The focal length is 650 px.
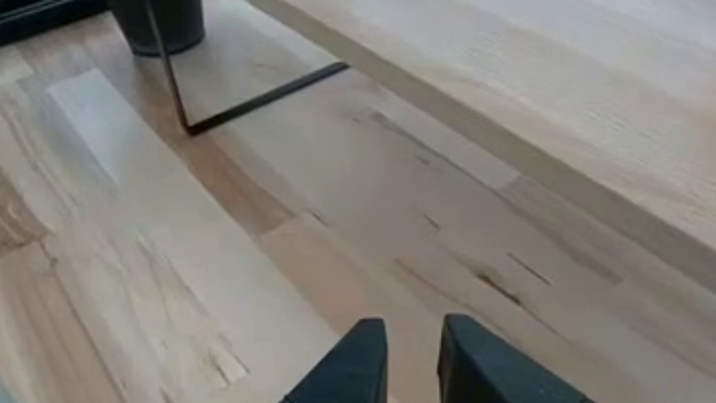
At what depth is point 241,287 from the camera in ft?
1.122

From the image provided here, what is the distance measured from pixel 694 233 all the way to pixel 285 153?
0.317 m

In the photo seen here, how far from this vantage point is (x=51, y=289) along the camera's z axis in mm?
354

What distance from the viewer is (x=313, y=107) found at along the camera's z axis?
0.475 m

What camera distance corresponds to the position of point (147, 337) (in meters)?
0.322

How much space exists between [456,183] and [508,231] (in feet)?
0.165

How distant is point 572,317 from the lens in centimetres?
30.9

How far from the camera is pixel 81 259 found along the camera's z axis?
37.0 cm

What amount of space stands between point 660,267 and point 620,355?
6.3 cm

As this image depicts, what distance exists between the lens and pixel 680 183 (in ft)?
0.507

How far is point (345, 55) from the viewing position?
231mm

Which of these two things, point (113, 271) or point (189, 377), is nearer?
point (189, 377)

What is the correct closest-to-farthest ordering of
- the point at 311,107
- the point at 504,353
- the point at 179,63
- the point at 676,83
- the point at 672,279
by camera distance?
the point at 504,353, the point at 676,83, the point at 672,279, the point at 311,107, the point at 179,63

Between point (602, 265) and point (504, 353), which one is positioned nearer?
point (504, 353)

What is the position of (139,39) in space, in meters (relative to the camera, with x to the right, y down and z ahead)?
(-0.180, -0.133, 0.542)

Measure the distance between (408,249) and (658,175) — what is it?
8.04 inches

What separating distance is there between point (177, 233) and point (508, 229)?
19.0 centimetres

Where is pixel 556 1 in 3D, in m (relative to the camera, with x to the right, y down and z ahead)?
(0.069, -0.070, 0.232)

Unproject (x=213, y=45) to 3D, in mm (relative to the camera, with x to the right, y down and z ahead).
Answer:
(-123, -132, 563)

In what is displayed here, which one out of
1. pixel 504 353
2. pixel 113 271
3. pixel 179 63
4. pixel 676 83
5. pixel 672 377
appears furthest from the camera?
pixel 179 63

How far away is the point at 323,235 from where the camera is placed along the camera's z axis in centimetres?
36.8

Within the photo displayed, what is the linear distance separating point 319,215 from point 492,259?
0.338ft

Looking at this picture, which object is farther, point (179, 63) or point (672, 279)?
point (179, 63)
